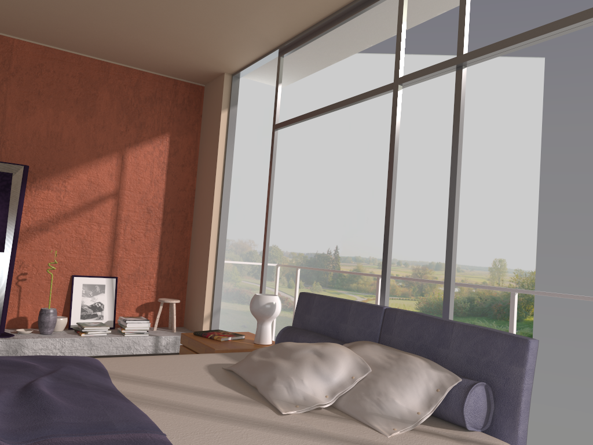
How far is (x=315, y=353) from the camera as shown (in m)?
2.35

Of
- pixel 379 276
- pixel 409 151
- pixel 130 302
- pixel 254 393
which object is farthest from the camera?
pixel 409 151

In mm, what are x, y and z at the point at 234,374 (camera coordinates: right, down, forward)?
(-315, 774, 2626)

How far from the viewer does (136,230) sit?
5.73 m

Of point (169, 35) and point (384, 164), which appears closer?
point (169, 35)

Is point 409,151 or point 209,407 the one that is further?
point 409,151

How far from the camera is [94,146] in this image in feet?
18.1

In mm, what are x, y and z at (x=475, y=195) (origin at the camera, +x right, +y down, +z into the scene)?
(7558, -1139, 21726)

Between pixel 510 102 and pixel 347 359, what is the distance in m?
22.2

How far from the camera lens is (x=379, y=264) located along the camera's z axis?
22.0m

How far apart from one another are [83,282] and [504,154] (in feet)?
65.6

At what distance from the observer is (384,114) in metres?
22.5

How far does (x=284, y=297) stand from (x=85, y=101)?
17.6 meters

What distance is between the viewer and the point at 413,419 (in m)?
1.95

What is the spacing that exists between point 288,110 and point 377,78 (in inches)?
163

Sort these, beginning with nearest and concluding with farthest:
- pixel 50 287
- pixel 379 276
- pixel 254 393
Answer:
pixel 254 393, pixel 379 276, pixel 50 287

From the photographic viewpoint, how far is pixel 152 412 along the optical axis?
6.32 feet

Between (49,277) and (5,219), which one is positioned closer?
(5,219)

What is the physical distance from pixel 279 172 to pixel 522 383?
2112 cm

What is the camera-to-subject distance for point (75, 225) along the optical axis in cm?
539

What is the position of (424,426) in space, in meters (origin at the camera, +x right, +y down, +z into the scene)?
(0.50, 0.79, 1.99)

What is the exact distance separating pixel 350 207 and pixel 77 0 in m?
18.6

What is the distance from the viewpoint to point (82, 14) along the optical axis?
4.50 meters
